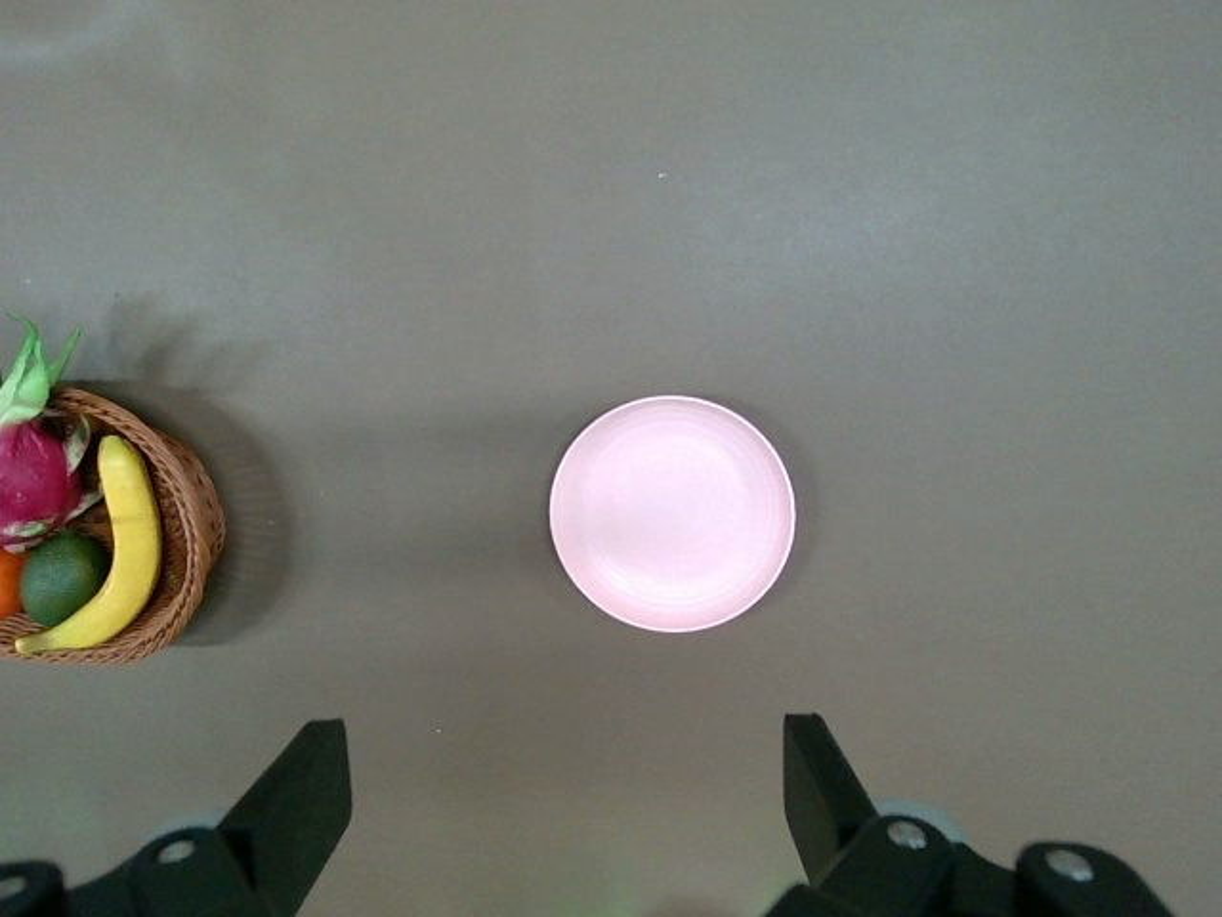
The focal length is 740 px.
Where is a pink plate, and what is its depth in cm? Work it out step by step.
Pixel: (673, 495)
Edges: (550, 513), (795, 513)
Apparent size = 795 - 550 = 245 px
Real size: about 19.5 cm
Distance = focal length * real size / apparent size = 740 * 19.5 / 245 = 58.9 cm
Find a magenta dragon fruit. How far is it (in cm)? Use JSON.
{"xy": [41, 482], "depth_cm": 59.0}
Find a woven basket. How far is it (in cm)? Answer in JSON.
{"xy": [193, 516], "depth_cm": 59.9}
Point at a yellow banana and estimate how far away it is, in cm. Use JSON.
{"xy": [121, 600], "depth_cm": 63.0}
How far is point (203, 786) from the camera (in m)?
0.737
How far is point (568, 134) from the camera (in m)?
0.566
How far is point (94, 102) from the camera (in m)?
0.609
